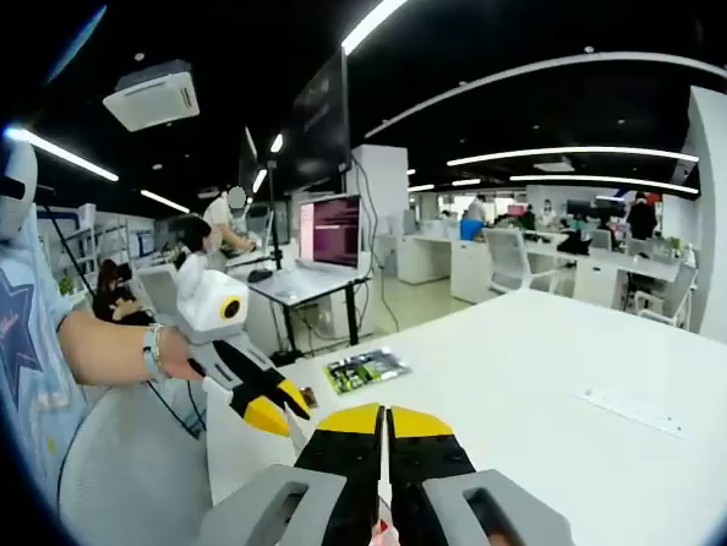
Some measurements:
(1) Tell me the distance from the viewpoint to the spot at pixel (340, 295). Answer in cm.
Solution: About 211.1 centimetres.
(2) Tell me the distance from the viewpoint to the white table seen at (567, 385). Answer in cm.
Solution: About 34.4 centimetres.
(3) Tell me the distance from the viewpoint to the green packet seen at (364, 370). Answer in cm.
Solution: About 50.5 centimetres.
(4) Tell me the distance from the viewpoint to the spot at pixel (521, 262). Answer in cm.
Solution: About 162.4 centimetres.
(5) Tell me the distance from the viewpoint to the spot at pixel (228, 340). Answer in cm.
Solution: About 25.7 centimetres.
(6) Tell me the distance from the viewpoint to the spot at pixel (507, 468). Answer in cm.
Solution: About 22.1 centimetres.
